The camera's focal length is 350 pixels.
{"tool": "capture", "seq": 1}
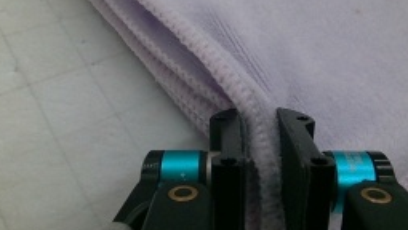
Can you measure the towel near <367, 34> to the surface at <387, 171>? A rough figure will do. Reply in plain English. Roughly 10 cm in a straight line.
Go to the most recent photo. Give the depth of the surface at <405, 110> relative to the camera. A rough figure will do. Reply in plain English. Around 12 cm.
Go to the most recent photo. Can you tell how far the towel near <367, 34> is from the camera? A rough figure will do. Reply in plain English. Somewhere near 16 cm.
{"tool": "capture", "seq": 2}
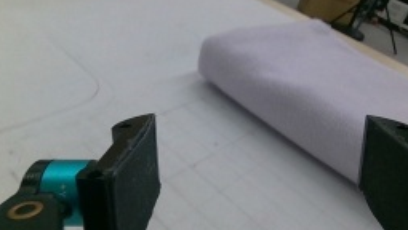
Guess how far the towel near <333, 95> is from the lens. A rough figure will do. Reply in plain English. It's about 23 cm away.
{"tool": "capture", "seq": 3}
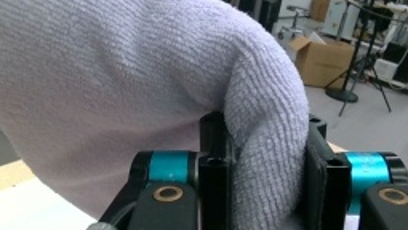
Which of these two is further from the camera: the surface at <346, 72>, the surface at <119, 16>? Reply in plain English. The surface at <346, 72>, I'd say.
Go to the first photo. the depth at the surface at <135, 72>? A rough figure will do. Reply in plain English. I'd estimate 12 cm.
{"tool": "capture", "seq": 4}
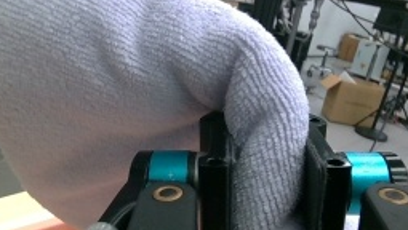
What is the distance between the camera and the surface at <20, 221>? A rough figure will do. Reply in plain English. 31 cm.
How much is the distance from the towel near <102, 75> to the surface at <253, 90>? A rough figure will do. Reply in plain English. ~5 cm
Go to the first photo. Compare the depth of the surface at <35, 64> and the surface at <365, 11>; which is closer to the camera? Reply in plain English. The surface at <35, 64>, by the look of it.
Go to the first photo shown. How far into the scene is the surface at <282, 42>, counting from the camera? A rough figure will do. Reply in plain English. Depth: 13 cm.
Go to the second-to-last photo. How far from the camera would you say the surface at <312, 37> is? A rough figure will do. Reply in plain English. 298 cm from the camera.
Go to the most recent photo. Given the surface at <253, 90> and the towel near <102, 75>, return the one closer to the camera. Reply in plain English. The surface at <253, 90> is in front.
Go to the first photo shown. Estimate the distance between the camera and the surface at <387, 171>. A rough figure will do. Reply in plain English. 7 cm or so.
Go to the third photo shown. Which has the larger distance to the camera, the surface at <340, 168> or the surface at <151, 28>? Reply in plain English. The surface at <151, 28> lies farther out.
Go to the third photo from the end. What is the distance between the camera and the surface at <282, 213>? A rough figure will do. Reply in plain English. Its depth is about 19 cm.
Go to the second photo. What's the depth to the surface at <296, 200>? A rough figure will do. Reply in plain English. The surface at <296, 200> sits about 20 cm away.
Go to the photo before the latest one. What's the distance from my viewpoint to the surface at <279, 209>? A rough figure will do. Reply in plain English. I'd say 8 cm.
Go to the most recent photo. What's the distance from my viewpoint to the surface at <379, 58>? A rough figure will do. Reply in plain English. The camera is 376 cm from the surface at <379, 58>.
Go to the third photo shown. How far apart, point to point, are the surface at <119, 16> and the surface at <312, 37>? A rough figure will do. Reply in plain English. 311 cm
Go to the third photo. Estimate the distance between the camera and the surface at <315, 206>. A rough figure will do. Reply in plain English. Roughly 8 cm from the viewpoint.
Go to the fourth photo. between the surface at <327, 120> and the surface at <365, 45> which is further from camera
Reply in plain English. That would be the surface at <365, 45>.
